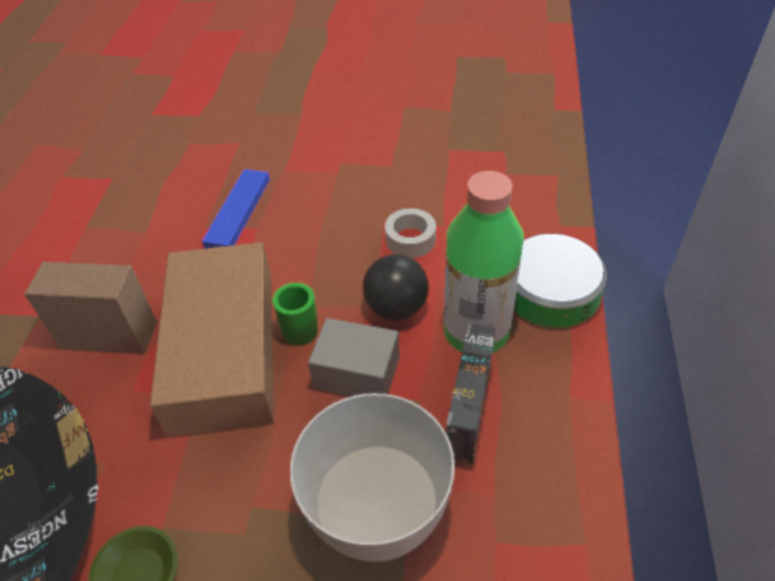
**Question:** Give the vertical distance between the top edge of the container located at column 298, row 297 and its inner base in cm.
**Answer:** 4.3

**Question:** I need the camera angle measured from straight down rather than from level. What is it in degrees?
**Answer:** 41

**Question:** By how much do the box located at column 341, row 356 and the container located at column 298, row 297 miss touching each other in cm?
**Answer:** 1.4

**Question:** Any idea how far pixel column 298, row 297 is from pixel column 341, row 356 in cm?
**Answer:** 7.7

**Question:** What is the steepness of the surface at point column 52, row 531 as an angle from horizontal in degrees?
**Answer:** 26

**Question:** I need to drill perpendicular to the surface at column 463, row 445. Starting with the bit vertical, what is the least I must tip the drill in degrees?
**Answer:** 90

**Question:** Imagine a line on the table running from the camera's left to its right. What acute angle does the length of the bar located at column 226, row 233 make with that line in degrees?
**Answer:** 76

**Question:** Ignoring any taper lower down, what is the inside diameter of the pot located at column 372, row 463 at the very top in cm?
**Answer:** 10.4

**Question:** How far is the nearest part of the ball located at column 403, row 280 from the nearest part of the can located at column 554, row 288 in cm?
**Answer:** 6.7

